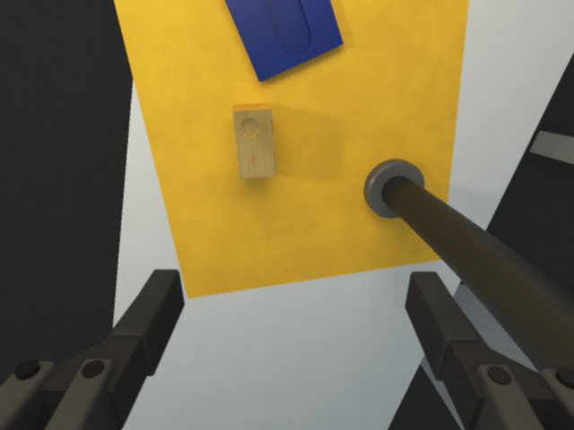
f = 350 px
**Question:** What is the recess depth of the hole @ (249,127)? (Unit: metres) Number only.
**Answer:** 0.005

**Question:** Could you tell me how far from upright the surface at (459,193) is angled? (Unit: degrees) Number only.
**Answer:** 90

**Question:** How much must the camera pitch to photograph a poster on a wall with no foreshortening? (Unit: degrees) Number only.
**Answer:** 66

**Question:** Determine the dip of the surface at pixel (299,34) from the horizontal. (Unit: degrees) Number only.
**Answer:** 0

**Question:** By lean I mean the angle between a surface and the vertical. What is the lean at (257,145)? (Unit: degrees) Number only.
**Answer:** 90

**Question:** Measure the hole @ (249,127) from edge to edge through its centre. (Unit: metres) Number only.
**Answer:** 0.022

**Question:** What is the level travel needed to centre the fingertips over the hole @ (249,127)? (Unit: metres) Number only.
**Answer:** 0.007

